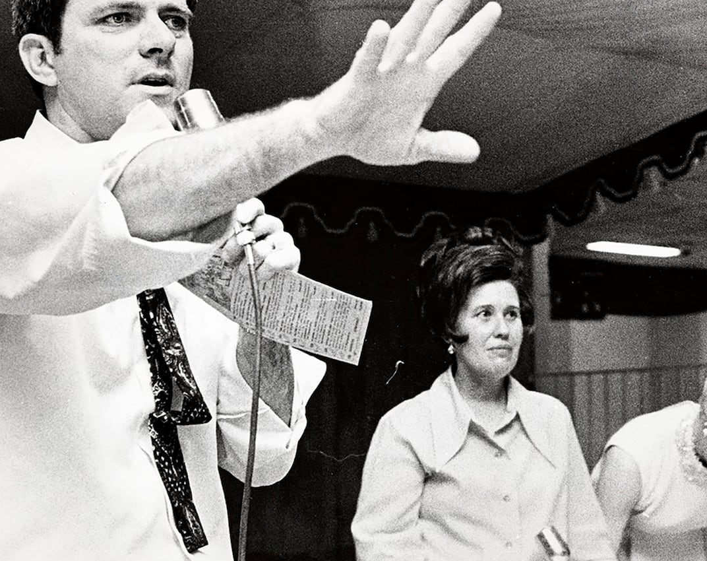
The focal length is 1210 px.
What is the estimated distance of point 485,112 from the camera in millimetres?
2058

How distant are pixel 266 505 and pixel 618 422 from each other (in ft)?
2.26

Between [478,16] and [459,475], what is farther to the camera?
[459,475]

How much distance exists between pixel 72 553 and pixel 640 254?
127 cm

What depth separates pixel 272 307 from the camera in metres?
1.45

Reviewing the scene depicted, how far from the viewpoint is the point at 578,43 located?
2.18m

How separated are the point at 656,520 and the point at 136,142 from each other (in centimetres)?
147

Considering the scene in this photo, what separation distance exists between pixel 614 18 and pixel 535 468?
0.82 meters

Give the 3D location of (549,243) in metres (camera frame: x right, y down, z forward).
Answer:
(0.35, -0.07, 2.15)

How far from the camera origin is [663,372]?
221 centimetres

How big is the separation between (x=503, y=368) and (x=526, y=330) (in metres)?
0.08

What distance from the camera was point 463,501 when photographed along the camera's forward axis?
2034 mm

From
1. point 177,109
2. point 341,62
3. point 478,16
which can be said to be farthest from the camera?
point 341,62

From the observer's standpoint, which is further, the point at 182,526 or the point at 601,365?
the point at 601,365

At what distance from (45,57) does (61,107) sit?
8cm

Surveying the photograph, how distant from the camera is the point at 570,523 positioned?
2.12m

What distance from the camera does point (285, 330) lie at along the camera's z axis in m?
1.48

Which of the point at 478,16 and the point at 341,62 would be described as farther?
the point at 341,62

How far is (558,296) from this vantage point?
7.02 ft

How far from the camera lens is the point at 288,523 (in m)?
1.94

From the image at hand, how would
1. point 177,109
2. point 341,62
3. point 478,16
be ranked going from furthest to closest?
point 341,62 → point 177,109 → point 478,16

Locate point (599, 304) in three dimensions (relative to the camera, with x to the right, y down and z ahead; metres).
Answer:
(0.45, 0.04, 2.20)

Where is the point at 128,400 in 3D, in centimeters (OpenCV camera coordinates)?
(-27, 14, 146)
